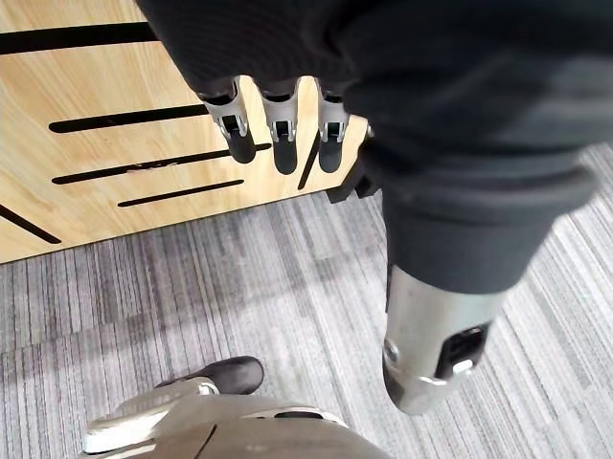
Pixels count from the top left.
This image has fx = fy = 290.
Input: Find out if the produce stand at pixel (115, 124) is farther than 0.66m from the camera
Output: no
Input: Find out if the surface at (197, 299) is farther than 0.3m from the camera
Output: yes
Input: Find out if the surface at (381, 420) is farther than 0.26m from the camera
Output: yes
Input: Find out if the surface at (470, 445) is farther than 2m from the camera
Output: no
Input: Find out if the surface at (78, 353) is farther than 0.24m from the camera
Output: yes
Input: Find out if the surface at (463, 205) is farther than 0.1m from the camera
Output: no
